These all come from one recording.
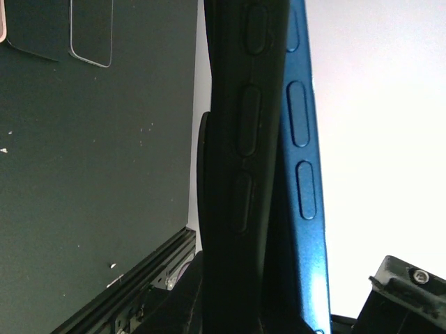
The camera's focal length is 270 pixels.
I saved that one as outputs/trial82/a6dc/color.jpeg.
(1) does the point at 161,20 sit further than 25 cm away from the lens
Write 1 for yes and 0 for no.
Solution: 1
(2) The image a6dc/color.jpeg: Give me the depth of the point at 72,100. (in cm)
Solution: 33.0
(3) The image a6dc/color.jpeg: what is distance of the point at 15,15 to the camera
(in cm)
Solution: 25.0
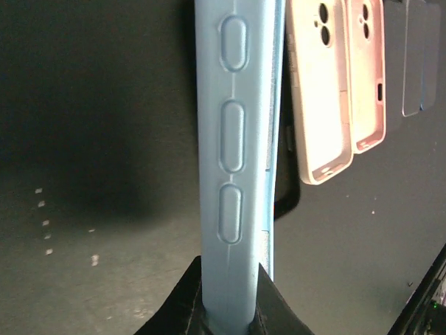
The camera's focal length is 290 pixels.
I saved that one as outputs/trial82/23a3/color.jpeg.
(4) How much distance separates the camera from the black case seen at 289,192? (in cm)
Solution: 22.7
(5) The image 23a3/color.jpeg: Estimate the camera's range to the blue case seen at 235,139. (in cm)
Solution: 5.0
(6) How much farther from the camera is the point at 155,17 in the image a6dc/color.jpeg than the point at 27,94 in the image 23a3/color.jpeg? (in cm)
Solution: 38.5
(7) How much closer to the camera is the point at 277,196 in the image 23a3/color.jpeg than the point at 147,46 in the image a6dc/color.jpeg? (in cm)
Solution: 26.3
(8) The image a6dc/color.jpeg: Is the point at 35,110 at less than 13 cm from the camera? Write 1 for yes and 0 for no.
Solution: 0
